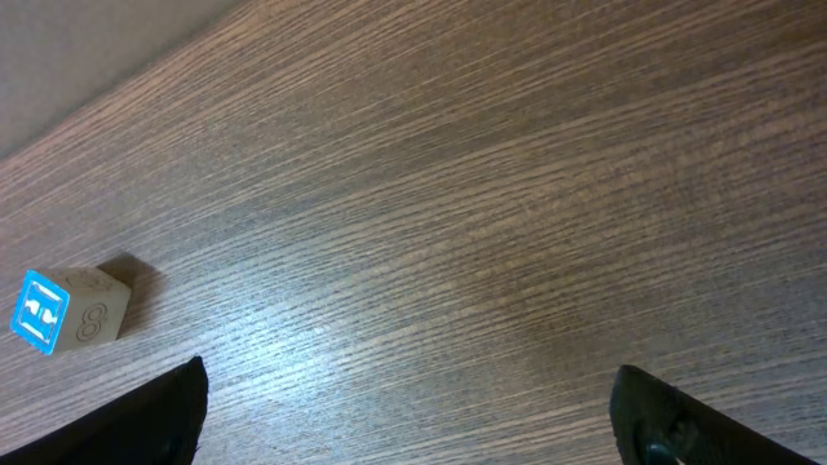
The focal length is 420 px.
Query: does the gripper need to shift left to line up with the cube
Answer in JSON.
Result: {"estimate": true}
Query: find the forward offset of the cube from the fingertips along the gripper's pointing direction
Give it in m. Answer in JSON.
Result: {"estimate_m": 0.073}
